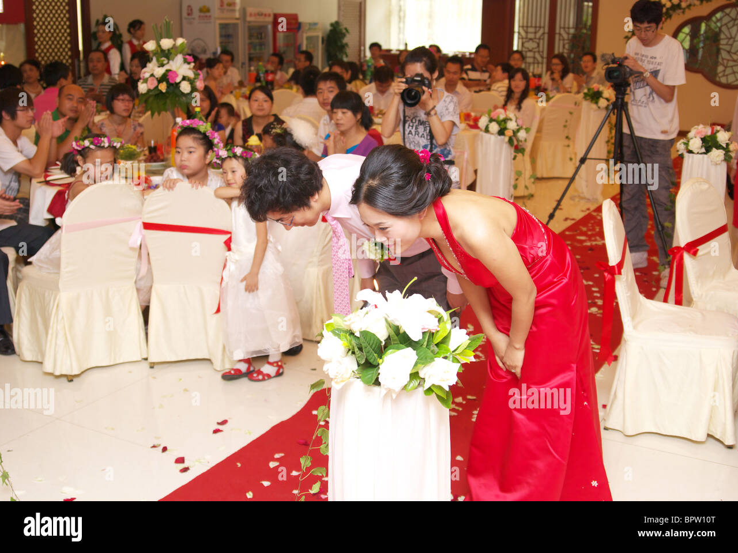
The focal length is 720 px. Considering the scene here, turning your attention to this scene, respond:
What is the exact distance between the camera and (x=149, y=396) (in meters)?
3.27

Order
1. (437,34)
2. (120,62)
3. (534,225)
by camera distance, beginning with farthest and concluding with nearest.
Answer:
1. (437,34)
2. (120,62)
3. (534,225)

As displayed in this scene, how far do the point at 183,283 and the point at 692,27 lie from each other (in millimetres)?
10500

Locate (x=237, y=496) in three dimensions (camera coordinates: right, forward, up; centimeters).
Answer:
(-45, 249, -76)

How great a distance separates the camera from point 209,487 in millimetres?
2555

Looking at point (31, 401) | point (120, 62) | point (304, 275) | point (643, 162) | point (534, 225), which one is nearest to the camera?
point (534, 225)

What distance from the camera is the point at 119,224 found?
347 centimetres

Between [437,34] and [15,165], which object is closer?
[15,165]

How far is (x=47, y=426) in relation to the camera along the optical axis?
3.00 meters

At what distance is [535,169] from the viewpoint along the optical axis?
799cm

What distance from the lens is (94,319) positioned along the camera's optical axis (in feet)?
11.5

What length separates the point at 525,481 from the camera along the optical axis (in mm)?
2177

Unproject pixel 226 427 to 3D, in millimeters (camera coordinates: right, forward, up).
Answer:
(-591, 3010, -626)

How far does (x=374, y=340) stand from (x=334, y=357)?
11 centimetres

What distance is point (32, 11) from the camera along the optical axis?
9386 mm

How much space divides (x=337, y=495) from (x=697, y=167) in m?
3.48

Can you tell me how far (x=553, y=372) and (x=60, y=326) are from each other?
2.37 meters

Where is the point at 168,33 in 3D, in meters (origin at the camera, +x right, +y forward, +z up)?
(-1.29, 4.66, 1.56)

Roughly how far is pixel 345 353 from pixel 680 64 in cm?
380

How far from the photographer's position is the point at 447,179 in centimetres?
193

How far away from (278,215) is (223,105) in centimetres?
409

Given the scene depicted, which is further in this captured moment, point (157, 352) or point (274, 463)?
point (157, 352)
